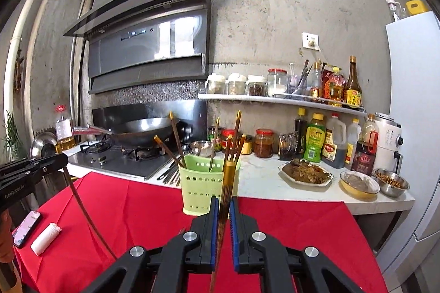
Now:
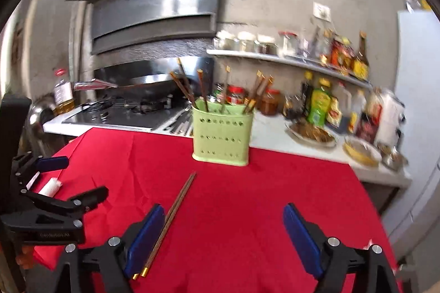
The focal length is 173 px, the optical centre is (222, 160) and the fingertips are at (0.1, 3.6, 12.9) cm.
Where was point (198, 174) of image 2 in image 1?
[187, 230]
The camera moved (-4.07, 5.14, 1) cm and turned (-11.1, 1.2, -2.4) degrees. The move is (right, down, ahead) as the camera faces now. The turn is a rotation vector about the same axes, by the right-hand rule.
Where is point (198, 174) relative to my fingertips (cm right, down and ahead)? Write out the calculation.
In image 1: (187, 230)
Lens distortion: too large to triangulate
Estimated depth ≈ 38.6 cm
Right of the camera ≈ -5.5 cm
Down from the camera ≈ 3.4 cm
Offset = (right, down, depth) − fingertips = (-5.5, 3.4, 38.6) − (0.1, 3.6, 12.9) = (-5.6, -0.2, 25.7) cm
Is that point where the fingertips would close? no
